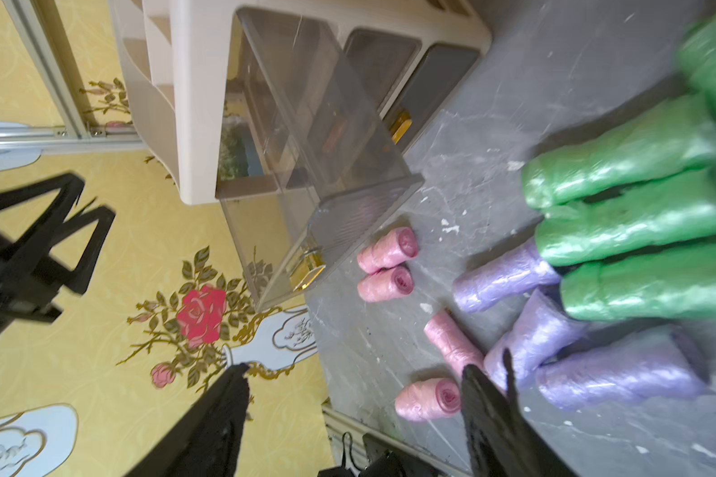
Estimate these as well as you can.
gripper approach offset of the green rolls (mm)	103
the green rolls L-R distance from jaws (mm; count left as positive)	-177
